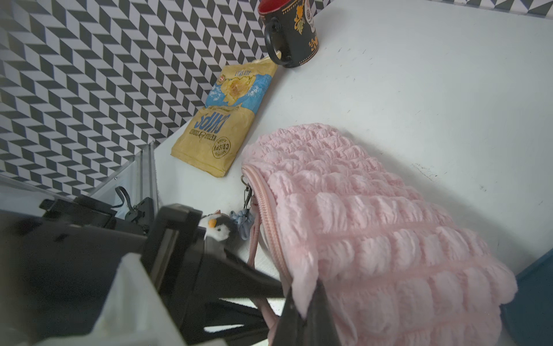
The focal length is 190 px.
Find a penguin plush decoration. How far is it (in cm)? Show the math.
Position in the image: (217, 222)
Endpoints: (211, 214), (226, 239)
Size in the image = √((226 - 211)² + (239 - 214)²) = 29 px
Actual size ≈ 4.1 cm
Distance = focal length · actual size / size in the image = 190 · 4.1 / 29 = 26.9 cm
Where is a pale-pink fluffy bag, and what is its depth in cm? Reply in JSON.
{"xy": [417, 284], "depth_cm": 10.6}
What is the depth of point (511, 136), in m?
0.22
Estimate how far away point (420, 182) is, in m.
0.23
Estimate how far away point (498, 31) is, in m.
0.29
